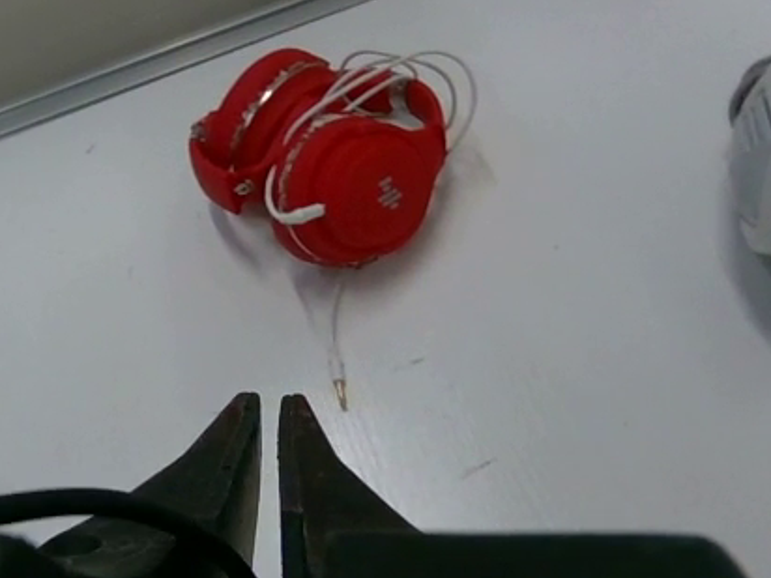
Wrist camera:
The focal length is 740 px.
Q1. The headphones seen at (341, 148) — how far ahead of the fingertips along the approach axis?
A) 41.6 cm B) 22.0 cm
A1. B) 22.0 cm

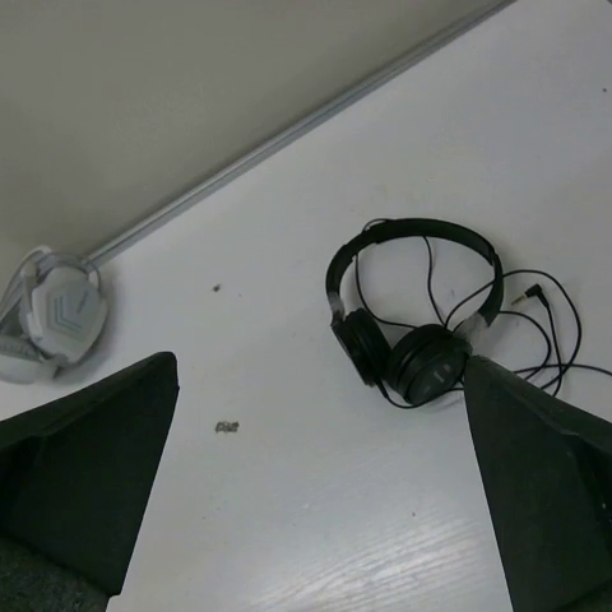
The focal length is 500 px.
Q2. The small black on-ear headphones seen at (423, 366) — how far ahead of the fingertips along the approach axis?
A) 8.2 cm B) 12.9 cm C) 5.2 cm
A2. B) 12.9 cm

